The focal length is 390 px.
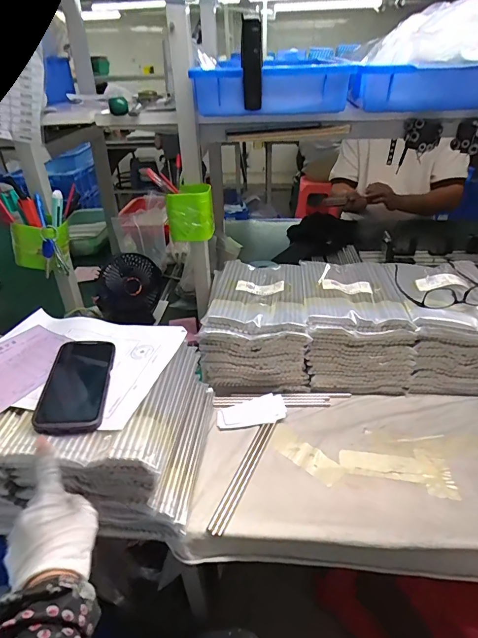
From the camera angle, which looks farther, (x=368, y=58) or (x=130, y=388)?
(x=368, y=58)

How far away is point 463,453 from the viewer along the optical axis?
24.45 inches

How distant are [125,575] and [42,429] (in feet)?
2.286

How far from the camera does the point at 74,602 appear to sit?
11.64 inches

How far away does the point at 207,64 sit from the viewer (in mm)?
813

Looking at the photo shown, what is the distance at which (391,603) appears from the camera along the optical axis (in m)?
0.838

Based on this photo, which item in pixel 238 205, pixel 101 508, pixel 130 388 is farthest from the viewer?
pixel 238 205

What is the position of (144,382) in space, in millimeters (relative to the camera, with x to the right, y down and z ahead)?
(-129, 87, 528)

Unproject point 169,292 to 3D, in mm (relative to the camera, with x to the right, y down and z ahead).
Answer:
(-199, -77, 1116)

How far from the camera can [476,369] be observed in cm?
70.0

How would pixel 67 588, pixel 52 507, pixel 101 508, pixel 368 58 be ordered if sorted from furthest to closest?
pixel 368 58, pixel 101 508, pixel 52 507, pixel 67 588

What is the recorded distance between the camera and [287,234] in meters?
1.325

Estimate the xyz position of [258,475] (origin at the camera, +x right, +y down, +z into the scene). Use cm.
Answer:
(3.0, 24.0, 59.4)

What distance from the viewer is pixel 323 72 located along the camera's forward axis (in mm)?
534

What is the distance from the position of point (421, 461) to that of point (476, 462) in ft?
0.277

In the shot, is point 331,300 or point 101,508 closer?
point 101,508

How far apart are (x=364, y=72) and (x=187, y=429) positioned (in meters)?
0.574

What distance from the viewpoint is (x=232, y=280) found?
2.644 ft

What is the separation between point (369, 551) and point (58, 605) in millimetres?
406

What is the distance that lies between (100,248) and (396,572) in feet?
3.818

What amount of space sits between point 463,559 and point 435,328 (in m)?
0.335

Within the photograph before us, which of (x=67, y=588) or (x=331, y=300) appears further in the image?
(x=331, y=300)

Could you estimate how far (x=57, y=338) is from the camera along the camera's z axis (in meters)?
0.615
